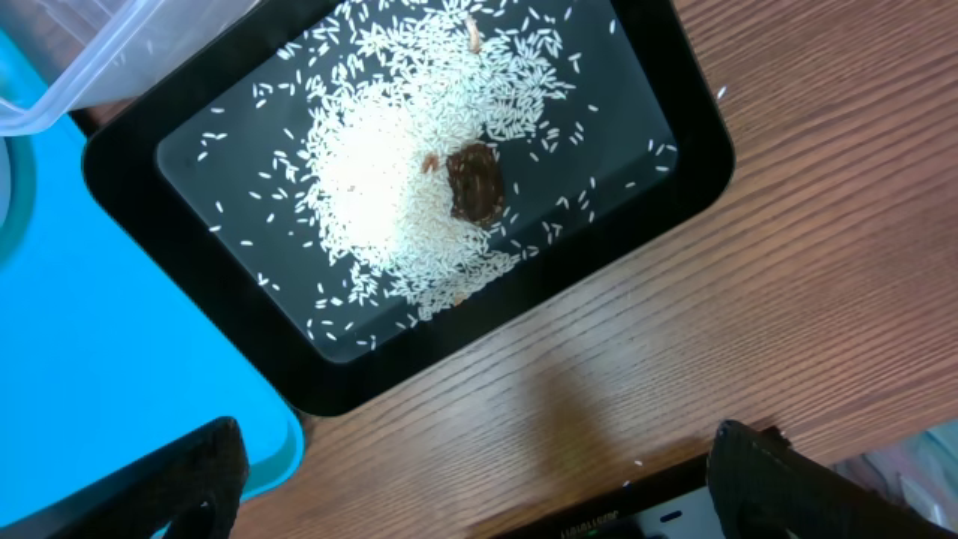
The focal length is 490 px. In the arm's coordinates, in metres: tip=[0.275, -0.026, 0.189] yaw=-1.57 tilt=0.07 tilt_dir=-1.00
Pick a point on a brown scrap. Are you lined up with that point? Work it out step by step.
Brown scrap: at (475, 183)
Spot straight below the gripper: (456, 206)
Offset right in the picture ~ 0.010 m
Offset up in the picture ~ 0.013 m
Picture right, in the arm's axes = (cos(yaw), sin(yaw)) = (cos(-1.57), sin(-1.57)) = (0.001, -1.000)
Picture up, in the arm's axes = (-sin(yaw), cos(yaw)) = (1.000, 0.001)
Move = offset right * picture right + offset up * picture up = 0.010 * (0.001, -1.000) + 0.013 * (1.000, 0.001) = (0.013, -0.010) m
Goal = tip + move = (0.275, -0.026) + (0.013, -0.010) = (0.288, -0.036) m
Distance to move = sqrt(0.013**2 + (-0.010)**2) = 0.016 m
Lined up (within 0.02 m)? 0.016 < 0.02, so yes
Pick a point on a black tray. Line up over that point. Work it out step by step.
Black tray: at (150, 178)
Spot straight below the gripper: (456, 206)
Offset right in the picture ~ -0.163 m
Offset up in the picture ~ 0.015 m
Picture right, in the arm's axes = (cos(yaw), sin(yaw)) = (cos(-1.57), sin(-1.57)) = (0.001, -1.000)
Picture up, in the arm's axes = (-sin(yaw), cos(yaw)) = (1.000, 0.001)
Move = offset right * picture right + offset up * picture up = -0.163 * (0.001, -1.000) + 0.015 * (1.000, 0.001) = (0.015, 0.163) m
Goal = tip + move = (0.275, -0.026) + (0.015, 0.163) = (0.290, 0.137) m
Distance to move = sqrt(0.015**2 + 0.163**2) = 0.164 m
Lined up before moving (within 0.02 m)? 0.164 >= 0.02, so no
